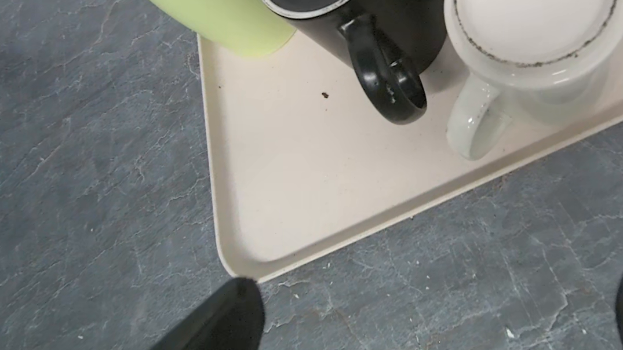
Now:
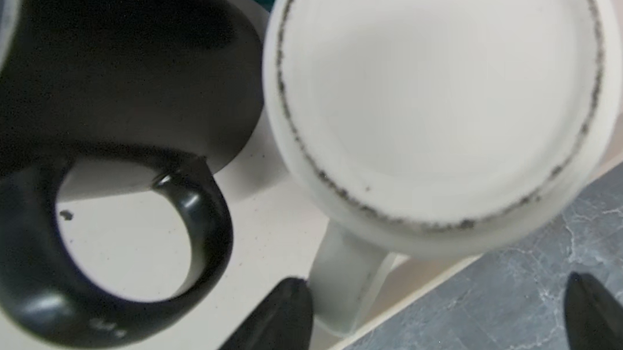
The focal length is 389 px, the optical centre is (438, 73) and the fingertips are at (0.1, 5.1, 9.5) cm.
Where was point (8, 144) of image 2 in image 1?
[358, 7]
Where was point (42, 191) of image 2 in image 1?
[371, 26]
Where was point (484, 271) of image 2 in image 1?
[583, 161]
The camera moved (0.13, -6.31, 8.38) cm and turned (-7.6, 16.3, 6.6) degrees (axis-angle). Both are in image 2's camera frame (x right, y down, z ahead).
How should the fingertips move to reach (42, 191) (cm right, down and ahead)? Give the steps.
Match in image 1: (371, 26)
Lens distortion: small
Corrected for the turn = (371, 26) rotated by (7.6, -16.3, -6.6) degrees = (235, -19)
Shift in y = -19 − 191 = -210 px
Pixels from centre = -19 − 73 = -92 px
Depth = (focal length × move down − pixels from centre × move ahead) / shift = (389 × (-6.31) − (-92) × 8.38) / (-210) = (-2454.59 − (-770.96)) / (-210) = -1683.63 / (-210) = 8.0 cm
Right of the camera = (x − centre x) × depth / focal length = (42 − 438) × 8.0 / 389 = -8.1 cm
Down from the camera = (y − centre y) × depth / focal length = (191 − 73) × 8.0 / 389 = 2.4 cm
Offset = (right, down, depth) − fingertips = (-8.1, 2.4, 8.0) − (0.1, 5.1, 9.5) = (-8.2, -2.7, -1.5) cm
Between the fingers? no
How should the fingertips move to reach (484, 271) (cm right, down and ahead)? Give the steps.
Match in image 1: (583, 161)
Lens distortion: small
Corrected for the turn = (583, 161) rotated by (7.6, -16.3, -6.6) degrees = (470, 94)
Shift in y = 94 − 271 = -177 px
Pixels from centre = 94 − 73 = 21 px
Depth = (focal length × move down − pixels from centre × move ahead) / shift = (389 × (-6.31) − 21 × 8.38) / (-177) = (-2454.59 − 175.98) / (-177) = -2630.57 / (-177) = 14.9 cm
Right of the camera ≈ 1.8 cm
Down from the camera ≈ 7.1 cm
Offset = (right, down, depth) − fingertips = (1.8, 7.1, 14.9) − (0.1, 5.1, 9.5) = (1.7, 2.0, 5.4) cm
Between the fingers? no
